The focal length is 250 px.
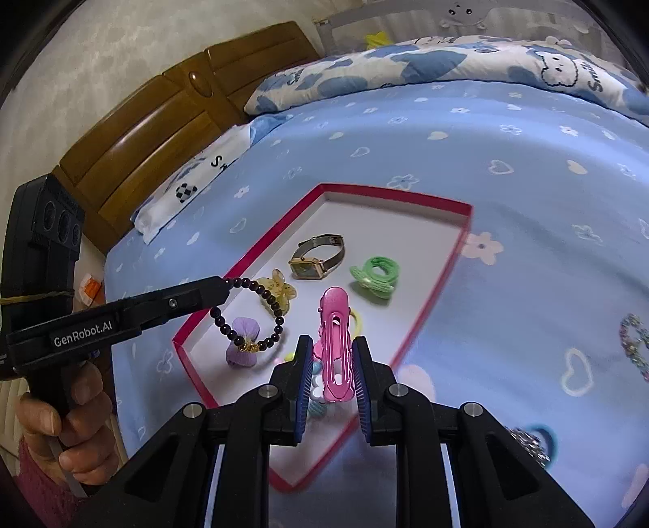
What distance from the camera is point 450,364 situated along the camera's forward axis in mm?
159

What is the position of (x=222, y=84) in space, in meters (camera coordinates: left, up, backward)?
(0.556, 1.016, -0.928)

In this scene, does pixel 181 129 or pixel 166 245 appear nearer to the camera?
pixel 166 245

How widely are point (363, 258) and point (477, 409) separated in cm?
20.1

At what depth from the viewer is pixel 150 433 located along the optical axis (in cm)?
21.0

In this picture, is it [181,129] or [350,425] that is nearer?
[350,425]

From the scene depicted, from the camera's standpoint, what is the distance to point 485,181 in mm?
253

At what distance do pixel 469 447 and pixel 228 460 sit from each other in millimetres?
68

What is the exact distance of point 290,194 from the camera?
417mm

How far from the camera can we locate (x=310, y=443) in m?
0.156

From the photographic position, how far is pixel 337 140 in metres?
0.495

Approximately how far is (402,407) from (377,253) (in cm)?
19.5

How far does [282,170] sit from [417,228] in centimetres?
36.4

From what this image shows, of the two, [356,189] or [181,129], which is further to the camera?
[181,129]

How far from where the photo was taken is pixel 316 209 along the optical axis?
345 millimetres

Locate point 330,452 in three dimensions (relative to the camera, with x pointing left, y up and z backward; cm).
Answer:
(-0.1, -11.2, -13.3)

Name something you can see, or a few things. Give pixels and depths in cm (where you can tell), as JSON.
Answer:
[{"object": "watch", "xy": [321, 258]}, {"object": "tray", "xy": [406, 197], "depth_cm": 26.3}, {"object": "pink clip", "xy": [335, 345], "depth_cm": 12.3}, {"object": "beaded ring", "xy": [635, 345]}, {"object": "bracelet", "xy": [248, 317]}, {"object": "green hair tie", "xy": [375, 276]}]

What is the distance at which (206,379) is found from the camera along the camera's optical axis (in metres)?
0.227
